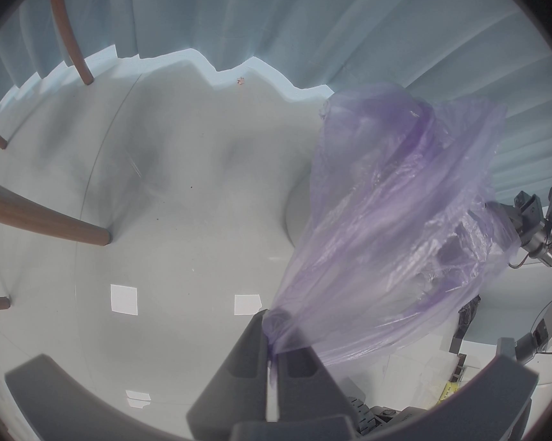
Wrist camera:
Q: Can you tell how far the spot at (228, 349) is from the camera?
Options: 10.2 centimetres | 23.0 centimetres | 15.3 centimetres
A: 23.0 centimetres
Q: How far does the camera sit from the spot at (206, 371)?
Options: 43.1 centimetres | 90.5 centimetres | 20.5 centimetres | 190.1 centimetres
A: 20.5 centimetres
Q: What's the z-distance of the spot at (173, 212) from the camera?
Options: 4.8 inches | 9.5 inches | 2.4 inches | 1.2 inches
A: 9.5 inches
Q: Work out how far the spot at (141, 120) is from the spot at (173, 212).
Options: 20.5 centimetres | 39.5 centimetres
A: 20.5 centimetres
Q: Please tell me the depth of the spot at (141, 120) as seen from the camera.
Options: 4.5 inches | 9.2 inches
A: 9.2 inches
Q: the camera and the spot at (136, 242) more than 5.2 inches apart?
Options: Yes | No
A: Yes
